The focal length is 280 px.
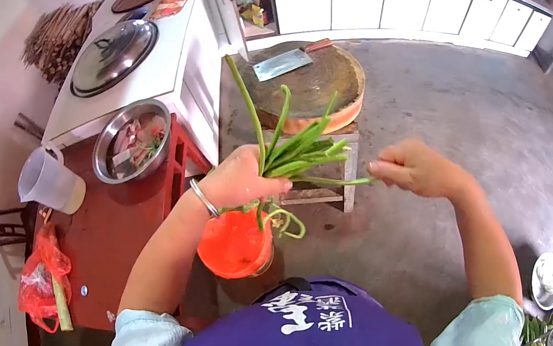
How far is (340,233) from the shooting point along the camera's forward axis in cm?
135.9

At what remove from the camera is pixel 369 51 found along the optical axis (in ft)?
6.468

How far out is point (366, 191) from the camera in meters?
1.397

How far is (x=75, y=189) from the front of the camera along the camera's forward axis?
0.891 m

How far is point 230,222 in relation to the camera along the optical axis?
1.165m

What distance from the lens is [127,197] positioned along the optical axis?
0.887 meters

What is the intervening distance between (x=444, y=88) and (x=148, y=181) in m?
2.065

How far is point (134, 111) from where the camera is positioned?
948 millimetres

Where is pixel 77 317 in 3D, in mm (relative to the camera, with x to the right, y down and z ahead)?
(-815, 532, 775)

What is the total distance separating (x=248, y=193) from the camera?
33.2cm

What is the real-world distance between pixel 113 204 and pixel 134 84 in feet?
1.549

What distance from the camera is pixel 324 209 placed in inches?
57.26

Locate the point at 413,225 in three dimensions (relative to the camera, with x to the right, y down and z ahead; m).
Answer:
(0.785, 0.283, 1.426)

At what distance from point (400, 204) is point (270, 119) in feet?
3.239

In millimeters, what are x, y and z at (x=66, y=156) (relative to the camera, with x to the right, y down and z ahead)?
(-1026, -127, 1065)

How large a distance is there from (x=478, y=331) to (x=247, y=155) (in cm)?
35.4
